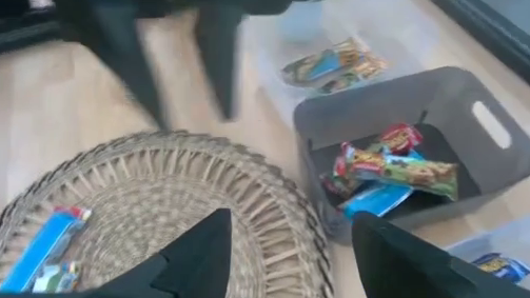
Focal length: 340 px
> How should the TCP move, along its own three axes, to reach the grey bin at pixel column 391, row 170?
Right 0.124 m; down 0.059 m; forward 0.230 m.
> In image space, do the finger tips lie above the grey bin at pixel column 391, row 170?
No.
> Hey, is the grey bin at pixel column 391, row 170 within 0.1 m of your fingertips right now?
No.
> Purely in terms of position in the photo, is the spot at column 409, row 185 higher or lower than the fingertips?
Higher.
